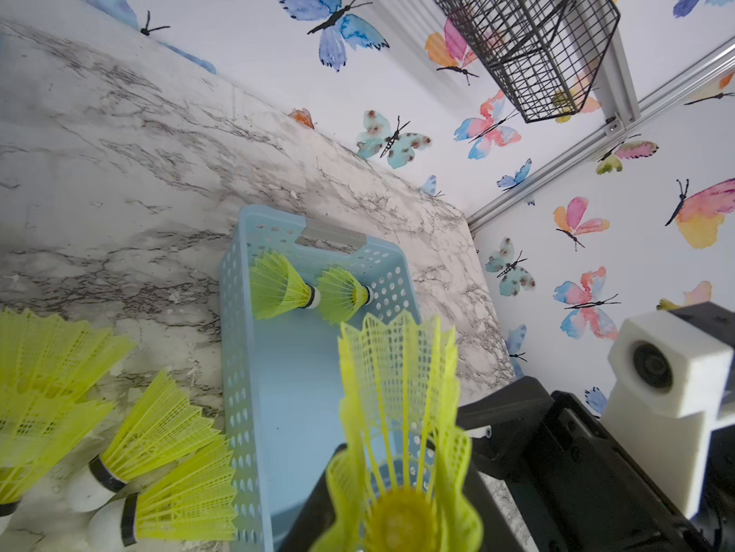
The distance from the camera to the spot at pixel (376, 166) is 62.4cm.
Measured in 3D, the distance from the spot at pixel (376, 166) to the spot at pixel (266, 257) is 37.0cm.
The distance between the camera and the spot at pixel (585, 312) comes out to 62.8cm.
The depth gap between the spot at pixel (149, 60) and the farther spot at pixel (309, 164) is 11.0cm.
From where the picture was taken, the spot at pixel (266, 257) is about 32.9cm away.
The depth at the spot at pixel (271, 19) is 39.2cm.
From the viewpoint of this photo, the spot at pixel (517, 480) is 16.7cm away.
